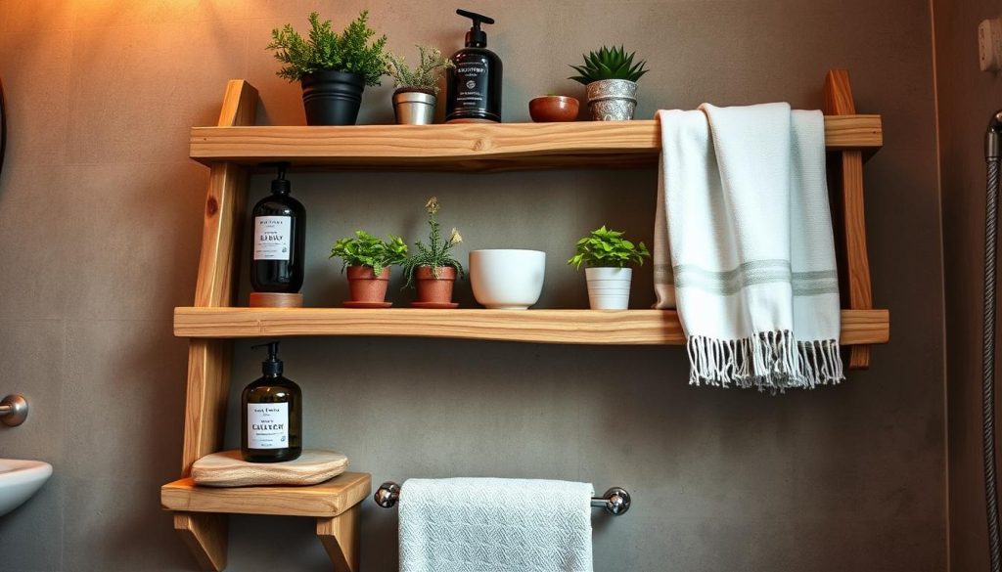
(1) Tell me the distance from the camera to the amber glass pump bottle at 279,240.
[a] 3.23 m
[b] 1.94 m
Solution: [b] 1.94 m
(2) Find out if the wooden post at 851,210 is farther than 0.8 m from the camera
[a] Yes
[b] No
Solution: [a] Yes
(3) Say the depth of the white ceramic bowl.
[a] 1.87 m
[b] 2.77 m
Solution: [a] 1.87 m
(4) The black plant pot at 332,97 — depth?
[a] 1.37 m
[b] 1.95 m
[c] 0.96 m
Solution: [b] 1.95 m
(5) How far off is the surface at 712,11 from whoever took this picture?
[a] 2.02 m
[b] 4.21 m
[c] 0.97 m
[d] 0.46 m
Solution: [a] 2.02 m
(6) The lower wooden shelf at 475,323 — depth?
[a] 1.84 m
[b] 0.99 m
[c] 0.53 m
Solution: [a] 1.84 m
(7) depth of the white towel with gray stripe at 749,245
[a] 1.78 m
[b] 2.57 m
[c] 1.24 m
[d] 0.86 m
Solution: [a] 1.78 m
